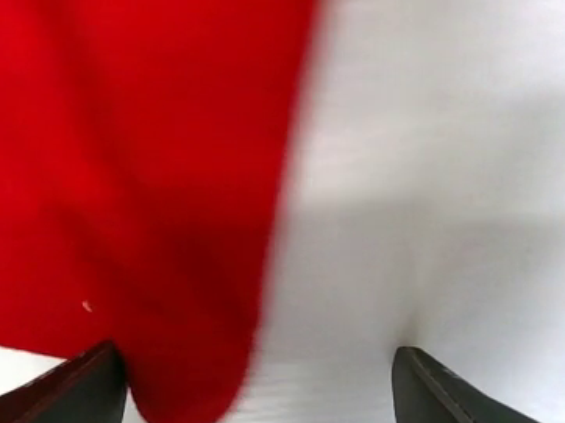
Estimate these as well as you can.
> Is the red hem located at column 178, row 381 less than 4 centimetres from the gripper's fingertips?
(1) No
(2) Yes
2
